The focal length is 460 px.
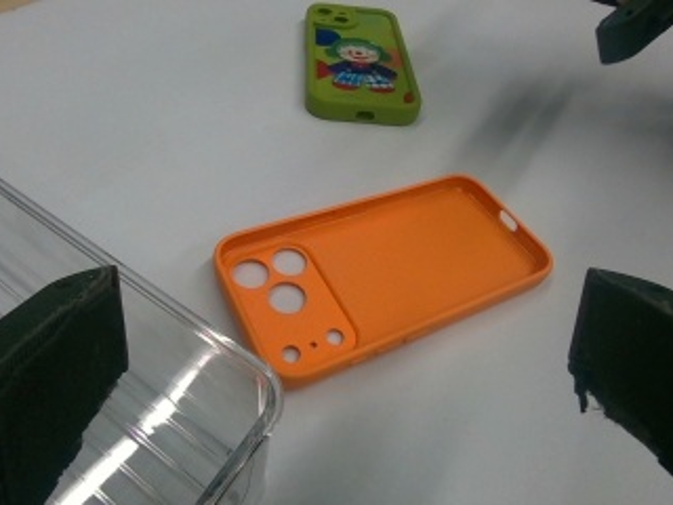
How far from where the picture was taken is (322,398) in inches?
6.94

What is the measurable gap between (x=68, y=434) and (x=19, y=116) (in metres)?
0.262

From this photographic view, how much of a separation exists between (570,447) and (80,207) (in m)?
0.241

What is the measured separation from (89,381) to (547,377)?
0.606 ft

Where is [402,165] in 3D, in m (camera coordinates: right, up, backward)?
(0.039, 0.052, -0.275)

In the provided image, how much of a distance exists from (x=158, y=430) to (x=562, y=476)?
14.9cm

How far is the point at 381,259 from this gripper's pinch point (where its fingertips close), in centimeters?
11.1

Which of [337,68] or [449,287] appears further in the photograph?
[337,68]

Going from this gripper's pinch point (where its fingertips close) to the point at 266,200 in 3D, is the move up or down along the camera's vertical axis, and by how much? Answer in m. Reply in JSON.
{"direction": "up", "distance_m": 0.035}

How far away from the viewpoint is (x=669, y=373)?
7.4cm

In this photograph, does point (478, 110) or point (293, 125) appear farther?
point (478, 110)

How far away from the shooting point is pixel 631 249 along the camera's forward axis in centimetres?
25.9

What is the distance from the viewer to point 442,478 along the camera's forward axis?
0.165 meters

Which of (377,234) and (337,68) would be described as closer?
(377,234)

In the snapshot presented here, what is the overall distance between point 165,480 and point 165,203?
0.436 feet

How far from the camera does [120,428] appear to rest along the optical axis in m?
0.157

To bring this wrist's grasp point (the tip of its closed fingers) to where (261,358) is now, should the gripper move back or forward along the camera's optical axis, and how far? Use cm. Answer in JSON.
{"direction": "forward", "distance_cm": 6.3}

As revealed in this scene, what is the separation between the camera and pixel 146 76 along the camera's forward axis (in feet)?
0.978

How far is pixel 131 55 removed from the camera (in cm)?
31.2

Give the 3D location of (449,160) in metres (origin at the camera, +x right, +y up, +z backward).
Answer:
(0.068, 0.056, -0.284)

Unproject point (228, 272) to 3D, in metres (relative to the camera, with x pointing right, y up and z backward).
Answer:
(-0.048, -0.009, -0.200)

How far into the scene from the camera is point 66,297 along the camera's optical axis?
69 millimetres

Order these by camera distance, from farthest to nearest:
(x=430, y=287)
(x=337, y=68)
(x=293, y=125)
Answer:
(x=337, y=68), (x=293, y=125), (x=430, y=287)

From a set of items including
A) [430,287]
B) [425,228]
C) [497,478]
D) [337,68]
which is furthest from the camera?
[337,68]

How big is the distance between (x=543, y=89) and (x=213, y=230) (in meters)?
0.282

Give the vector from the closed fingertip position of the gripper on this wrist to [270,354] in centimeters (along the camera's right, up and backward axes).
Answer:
(-2.9, -3.3, -6.8)

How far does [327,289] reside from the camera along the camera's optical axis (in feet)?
0.681
